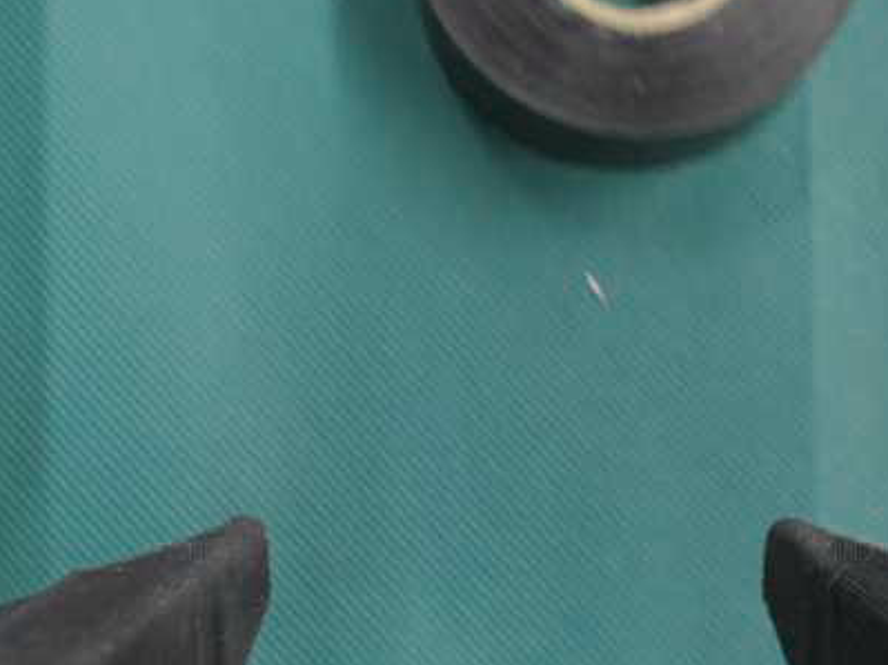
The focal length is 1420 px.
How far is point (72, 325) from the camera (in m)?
0.23
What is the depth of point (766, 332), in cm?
23.1
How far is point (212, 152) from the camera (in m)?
0.23
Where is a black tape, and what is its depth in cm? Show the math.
Position in the image: (548, 61)
Edge pixels: (446, 66), (804, 66)
Size in pixels = 804 − 446 = 358 px
True size ≈ 5.6 cm
Distance from the camera = focal length × true size / size in pixels = 1420 × 5.6 / 358 = 22.2 cm
